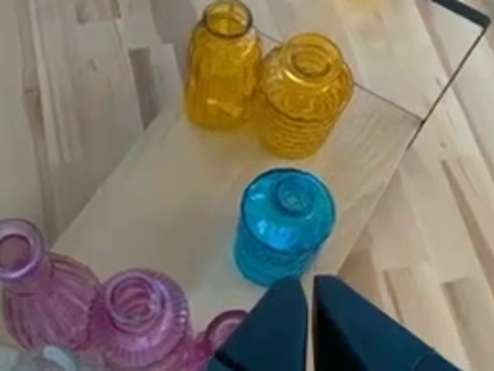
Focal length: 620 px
<question>If the yellow vase at pixel (x=223, y=52) and the amber vase at pixel (x=303, y=97) traded places, would the amber vase at pixel (x=303, y=97) end up to the left or right of the yellow vase at pixel (x=223, y=52)?</question>
<answer>left</answer>
<question>If something is placed just left of the amber vase at pixel (x=303, y=97) in the picture, is it on the side of the amber vase at pixel (x=303, y=97) that faces the yellow vase at pixel (x=223, y=52)?</question>
<answer>yes</answer>
